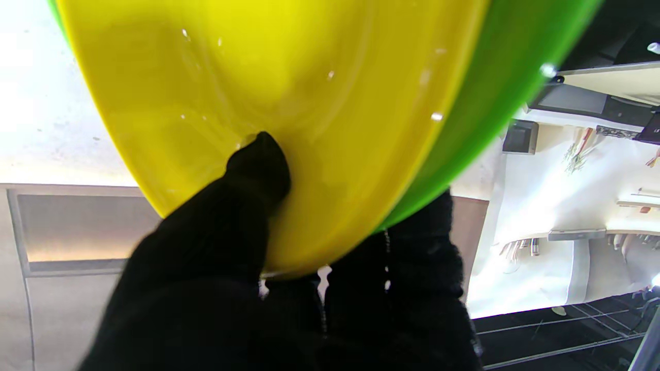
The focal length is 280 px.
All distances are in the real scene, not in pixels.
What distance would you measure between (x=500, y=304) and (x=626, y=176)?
1051 mm

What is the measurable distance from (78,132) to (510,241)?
1.82 m

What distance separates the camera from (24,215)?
0.39 m

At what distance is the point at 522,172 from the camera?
1.34 m

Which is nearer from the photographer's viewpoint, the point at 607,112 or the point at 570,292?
the point at 607,112

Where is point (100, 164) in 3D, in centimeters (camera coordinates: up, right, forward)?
(3.9, -30.4, 39.8)

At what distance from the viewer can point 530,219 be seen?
1.48m

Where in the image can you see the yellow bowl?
(289,103)

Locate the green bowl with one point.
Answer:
(490, 88)

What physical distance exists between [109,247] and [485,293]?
185.5 cm

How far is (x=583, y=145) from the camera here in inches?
54.77

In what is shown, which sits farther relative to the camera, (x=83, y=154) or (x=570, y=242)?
(x=570, y=242)

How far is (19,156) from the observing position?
367 millimetres

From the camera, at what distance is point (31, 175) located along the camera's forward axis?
0.38m

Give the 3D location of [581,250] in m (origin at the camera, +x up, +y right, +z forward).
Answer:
(-0.337, 1.545, 1.600)

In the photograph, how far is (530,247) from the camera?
1.55 m

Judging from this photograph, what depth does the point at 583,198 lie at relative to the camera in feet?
5.11

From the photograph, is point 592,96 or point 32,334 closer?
point 32,334

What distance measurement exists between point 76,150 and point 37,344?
0.35 meters
